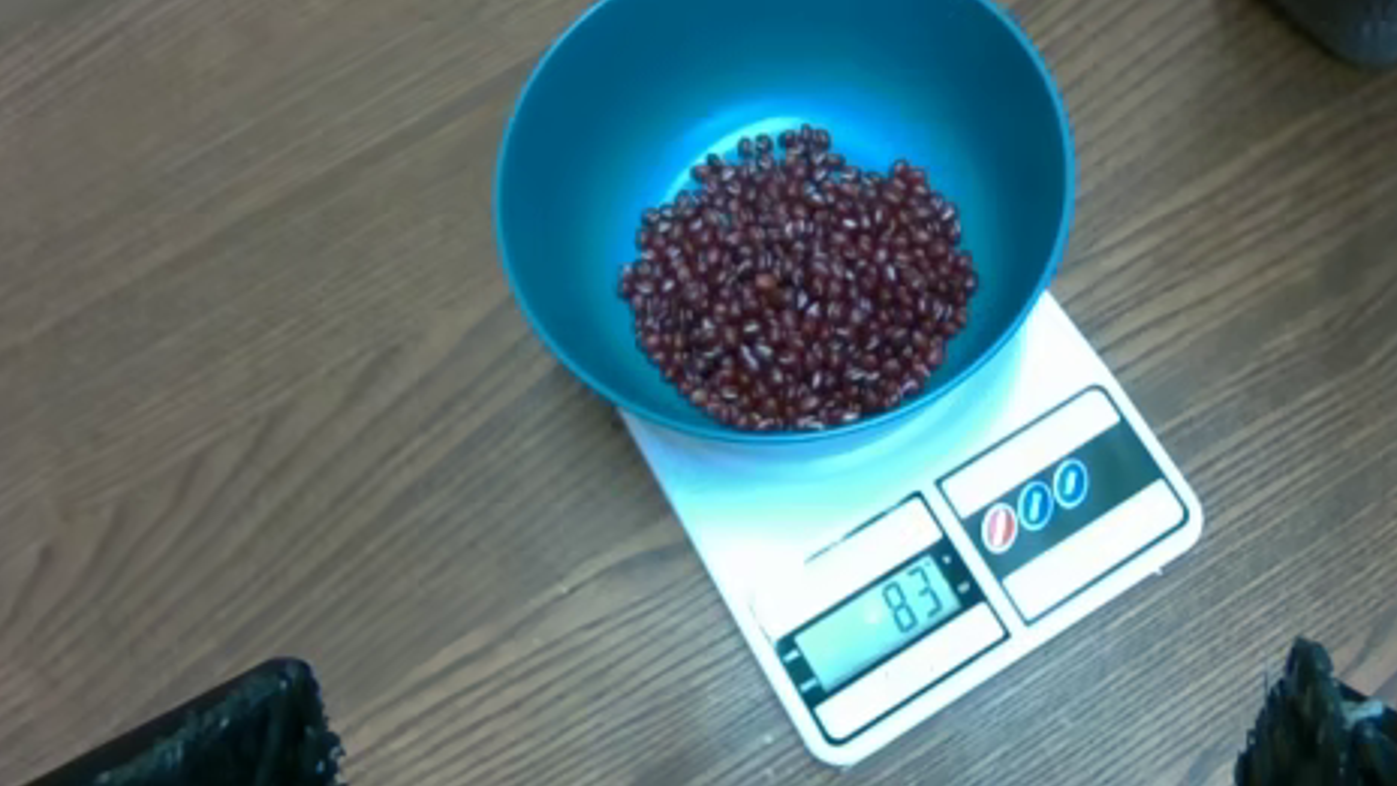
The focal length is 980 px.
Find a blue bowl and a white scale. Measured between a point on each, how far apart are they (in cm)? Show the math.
Blue bowl: at (787, 28), depth ≈ 33.0 cm
White scale: at (913, 546), depth ≈ 32.4 cm
Offset in the image plane ≈ 17.9 cm
Depth offset = 33.0 - 32.4 = 0.6 cm
Total distance = sqrt(offset in the image plane^2 + depth offset^2) = sqrt(17.9^2 + 0.6^2) = 17.9 cm
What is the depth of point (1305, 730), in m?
0.089
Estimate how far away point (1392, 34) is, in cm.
36.9
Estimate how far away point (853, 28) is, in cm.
32.9
